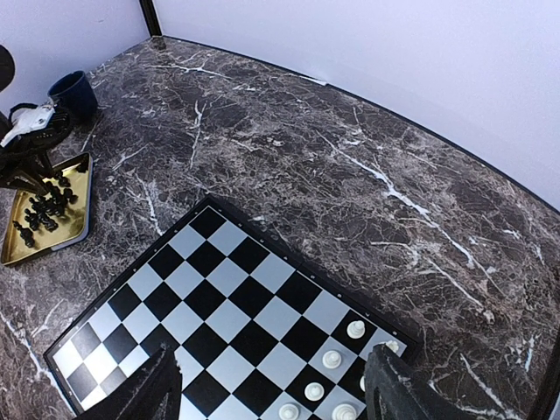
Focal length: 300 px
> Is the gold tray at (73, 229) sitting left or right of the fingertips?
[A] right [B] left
B
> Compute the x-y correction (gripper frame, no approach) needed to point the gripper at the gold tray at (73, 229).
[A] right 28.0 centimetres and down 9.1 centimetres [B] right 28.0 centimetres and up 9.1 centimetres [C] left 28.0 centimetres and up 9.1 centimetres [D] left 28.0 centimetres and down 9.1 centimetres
D
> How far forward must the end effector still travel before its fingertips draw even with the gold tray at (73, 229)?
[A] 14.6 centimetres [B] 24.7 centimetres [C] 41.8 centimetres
B
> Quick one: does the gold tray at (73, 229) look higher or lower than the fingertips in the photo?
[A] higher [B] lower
A
